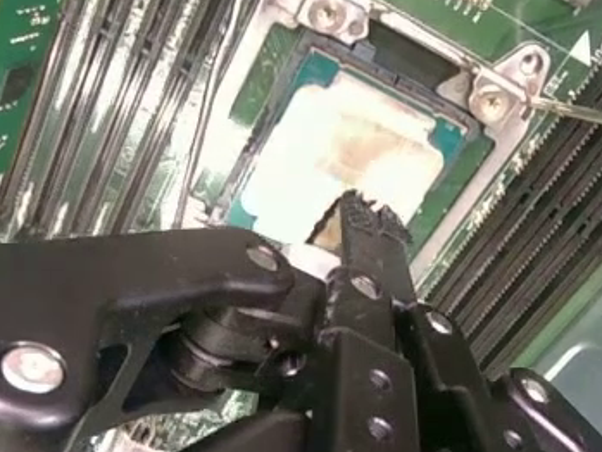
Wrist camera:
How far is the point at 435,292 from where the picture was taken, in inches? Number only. 8.0
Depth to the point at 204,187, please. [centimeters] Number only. 18.6
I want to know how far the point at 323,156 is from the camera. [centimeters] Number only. 17.6
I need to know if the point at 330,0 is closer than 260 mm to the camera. Yes
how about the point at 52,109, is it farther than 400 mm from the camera No
